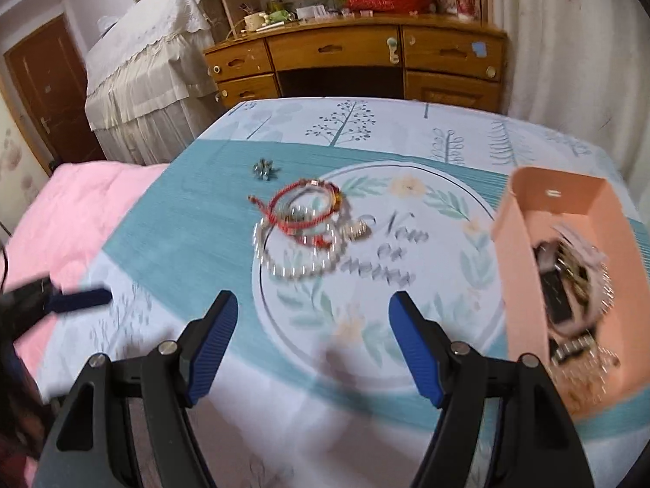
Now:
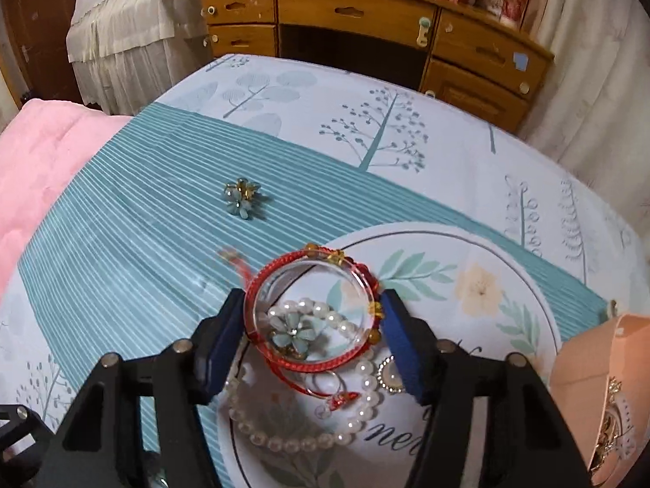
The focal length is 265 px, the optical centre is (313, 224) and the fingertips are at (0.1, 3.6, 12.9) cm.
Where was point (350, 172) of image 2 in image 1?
[324, 149]
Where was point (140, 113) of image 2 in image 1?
[186, 149]
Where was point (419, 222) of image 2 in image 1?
[366, 162]
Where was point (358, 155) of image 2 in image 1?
[328, 140]
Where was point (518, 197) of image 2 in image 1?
[444, 138]
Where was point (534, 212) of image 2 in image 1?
[460, 144]
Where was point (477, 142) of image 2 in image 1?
[412, 115]
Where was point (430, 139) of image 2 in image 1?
[376, 122]
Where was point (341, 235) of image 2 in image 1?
[320, 176]
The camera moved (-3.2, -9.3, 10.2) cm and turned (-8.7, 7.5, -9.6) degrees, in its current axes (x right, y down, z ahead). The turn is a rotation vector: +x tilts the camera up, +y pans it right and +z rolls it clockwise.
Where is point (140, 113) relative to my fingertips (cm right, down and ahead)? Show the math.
Match in image 1: (186, 149)
Lens distortion: too large to triangulate
Estimated depth ≈ 22.1 cm
Right of the camera ≈ -18.5 cm
Down from the camera ≈ -11.9 cm
Offset = (right, down, depth) − fingertips = (-18.5, -11.9, 22.1) − (0.1, 3.6, 12.9) = (-18.6, -15.5, 9.2) cm
Between the fingers? no
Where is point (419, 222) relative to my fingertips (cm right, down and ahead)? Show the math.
Match in image 1: (366, 162)
Lens distortion: small
Corrected for the turn = (366, 162) rotated by (8.7, -7.5, 9.6) degrees = (346, 127)
Parallax in y = 127 − 222 = -95 px
Pixels from centre = 127 − 224 = -97 px
Depth = (focal length × move down − pixels from centre × move ahead) ÷ parallax = (265 × (-9.3) − (-97) × 10.2) ÷ (-95) = (-2464.5 − (-989.4)) ÷ (-95) = -1475.1 ÷ (-95) = 15.5 cm
Right of the camera ≈ 6.6 cm
Down from the camera ≈ -0.1 cm
Offset = (right, down, depth) − fingertips = (6.6, -0.1, 15.5) − (0.1, 3.6, 12.9) = (6.5, -3.7, 2.6) cm
Between the fingers? no
